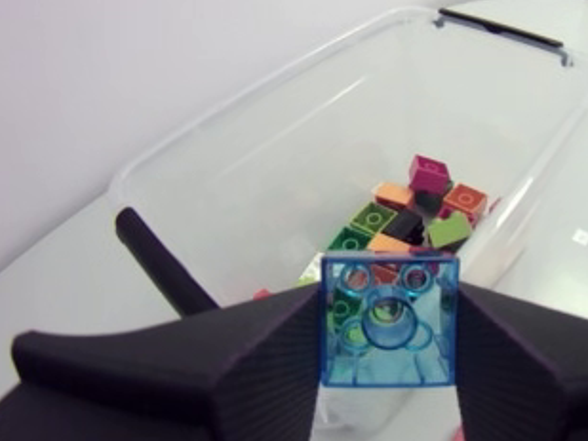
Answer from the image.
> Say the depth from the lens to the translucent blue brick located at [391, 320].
It's roughly 9.6 centimetres from the lens.
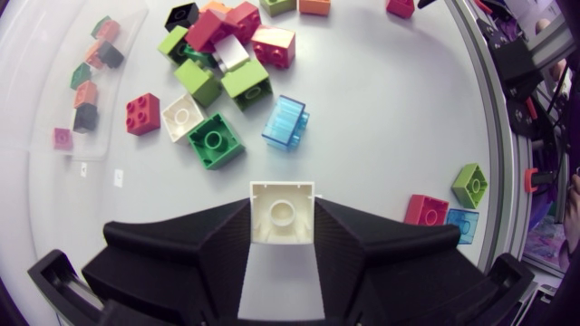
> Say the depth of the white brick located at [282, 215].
It's roughly 10.0 centimetres from the lens.
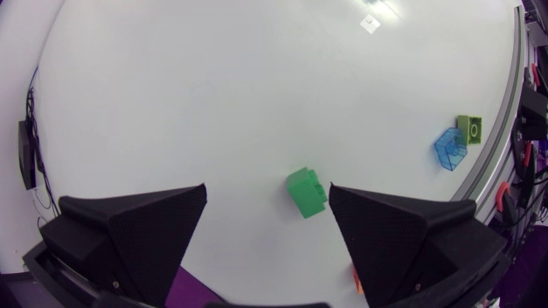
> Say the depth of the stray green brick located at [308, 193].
It's roughly 14.9 centimetres from the lens.
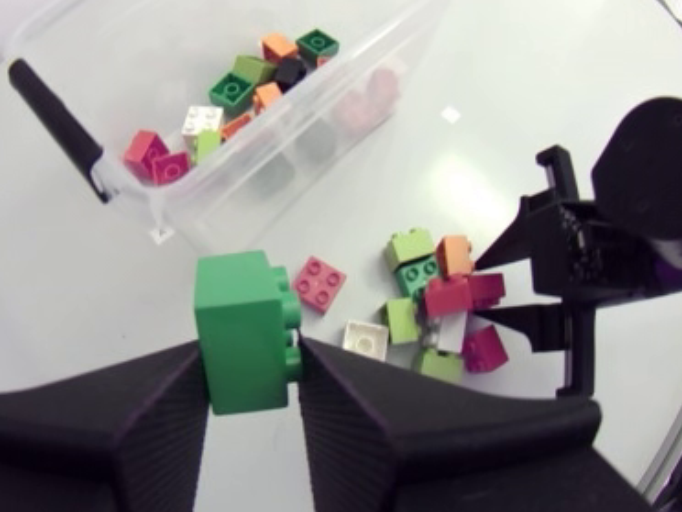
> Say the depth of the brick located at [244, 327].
It's roughly 9.4 centimetres from the lens.
